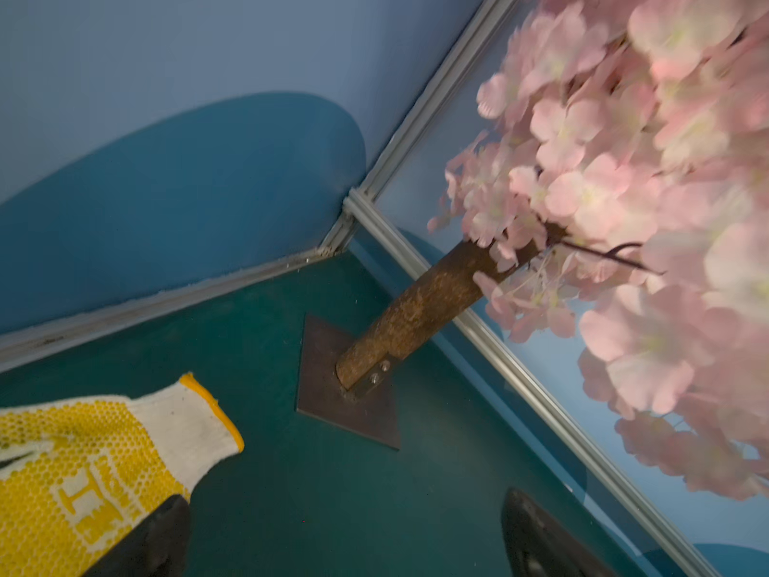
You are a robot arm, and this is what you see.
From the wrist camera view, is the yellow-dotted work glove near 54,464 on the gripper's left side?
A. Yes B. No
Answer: A. Yes
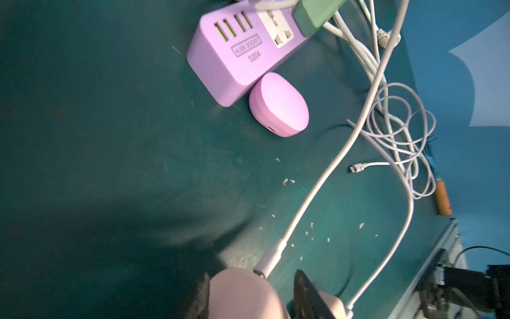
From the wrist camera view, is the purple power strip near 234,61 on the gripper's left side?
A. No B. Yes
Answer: B. Yes
